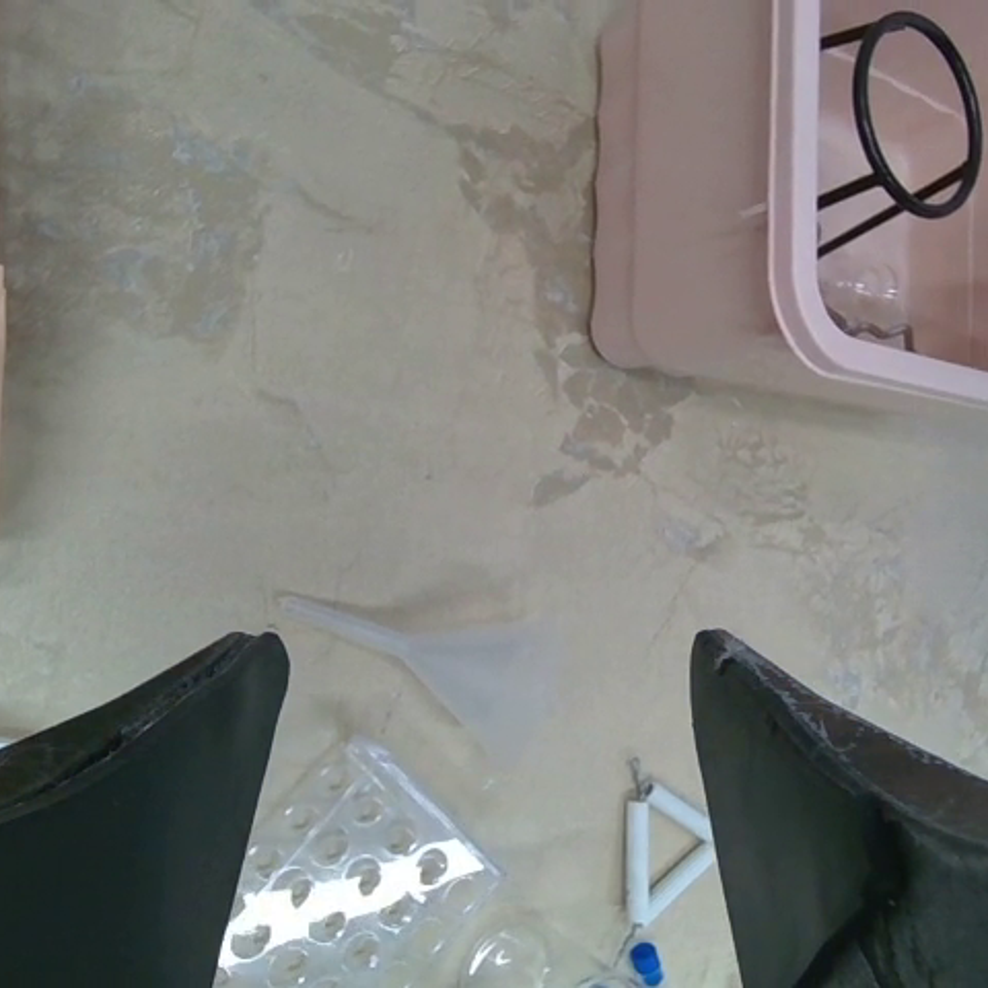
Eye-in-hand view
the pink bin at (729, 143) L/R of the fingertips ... right
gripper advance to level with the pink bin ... 9.0 inches
